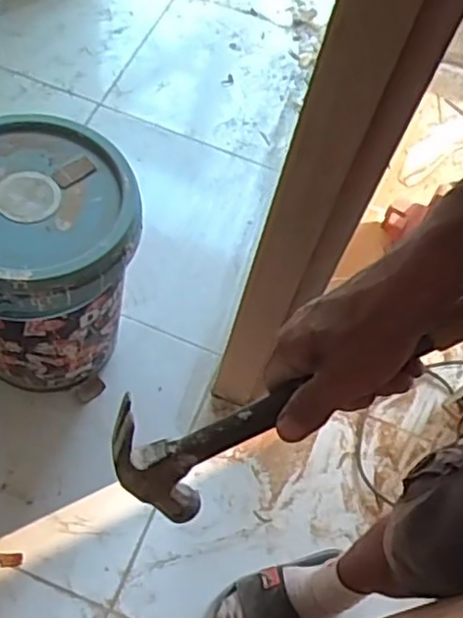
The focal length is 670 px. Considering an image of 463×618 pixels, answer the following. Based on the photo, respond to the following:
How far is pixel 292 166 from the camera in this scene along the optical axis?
0.748 metres

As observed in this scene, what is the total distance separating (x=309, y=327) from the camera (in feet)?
1.250

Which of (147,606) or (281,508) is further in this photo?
(281,508)

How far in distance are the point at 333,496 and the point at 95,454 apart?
420mm

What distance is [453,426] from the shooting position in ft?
4.077

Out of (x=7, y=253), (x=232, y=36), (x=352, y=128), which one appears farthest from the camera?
(x=232, y=36)

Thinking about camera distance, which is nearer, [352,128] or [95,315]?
[352,128]

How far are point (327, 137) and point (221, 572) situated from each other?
712mm

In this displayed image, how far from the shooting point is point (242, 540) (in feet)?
3.589

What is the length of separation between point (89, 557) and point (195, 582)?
0.580 ft

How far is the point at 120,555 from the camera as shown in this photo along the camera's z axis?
3.449 feet

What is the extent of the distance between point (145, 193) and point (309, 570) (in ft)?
2.862

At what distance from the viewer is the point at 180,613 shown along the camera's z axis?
101.6 cm

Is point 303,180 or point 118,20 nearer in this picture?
point 303,180

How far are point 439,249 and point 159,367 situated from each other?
93.8 centimetres

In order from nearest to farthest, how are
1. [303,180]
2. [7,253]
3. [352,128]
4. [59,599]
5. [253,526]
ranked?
[352,128] < [303,180] < [7,253] < [59,599] < [253,526]

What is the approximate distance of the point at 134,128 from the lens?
5.316 ft

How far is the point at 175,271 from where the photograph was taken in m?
1.389

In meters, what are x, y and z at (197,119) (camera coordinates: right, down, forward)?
(-0.084, -0.453, 1.652)

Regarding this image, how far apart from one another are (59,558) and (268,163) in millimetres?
998

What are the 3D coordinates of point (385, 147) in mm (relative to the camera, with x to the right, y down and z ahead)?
(154, -161, 704)

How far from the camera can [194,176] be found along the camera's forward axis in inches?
61.26

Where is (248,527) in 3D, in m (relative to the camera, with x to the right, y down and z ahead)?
(0.029, 0.370, 1.110)
